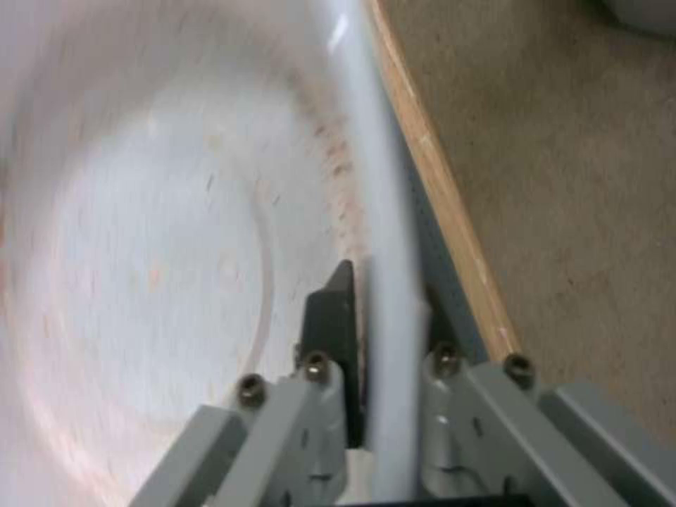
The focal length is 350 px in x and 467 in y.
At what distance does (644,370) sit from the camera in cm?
72.3

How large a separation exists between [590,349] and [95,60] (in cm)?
91.6

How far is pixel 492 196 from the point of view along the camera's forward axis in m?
0.801

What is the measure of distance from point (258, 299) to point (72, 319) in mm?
97

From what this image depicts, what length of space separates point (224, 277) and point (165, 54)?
0.283 ft

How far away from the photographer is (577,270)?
75.0 cm

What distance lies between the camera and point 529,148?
2.534 ft

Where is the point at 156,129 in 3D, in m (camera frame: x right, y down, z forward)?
(-0.091, -0.047, 0.171)

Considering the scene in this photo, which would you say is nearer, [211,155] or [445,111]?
[211,155]

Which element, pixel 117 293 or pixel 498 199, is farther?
pixel 498 199

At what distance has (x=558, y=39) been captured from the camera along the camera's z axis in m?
0.743

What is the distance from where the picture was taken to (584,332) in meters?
0.750

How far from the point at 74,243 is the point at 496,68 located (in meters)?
0.851

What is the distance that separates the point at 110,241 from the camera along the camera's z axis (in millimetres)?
174

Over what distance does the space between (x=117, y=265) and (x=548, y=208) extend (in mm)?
832

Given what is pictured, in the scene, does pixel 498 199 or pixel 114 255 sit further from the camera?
pixel 498 199

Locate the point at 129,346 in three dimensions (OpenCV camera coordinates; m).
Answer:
(-0.104, 0.035, 0.172)

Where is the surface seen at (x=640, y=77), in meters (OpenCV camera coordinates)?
(0.617, -0.270, 0.699)

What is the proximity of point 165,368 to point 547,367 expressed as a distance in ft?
2.755

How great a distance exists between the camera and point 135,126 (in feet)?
0.565

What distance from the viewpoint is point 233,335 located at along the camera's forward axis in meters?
0.168
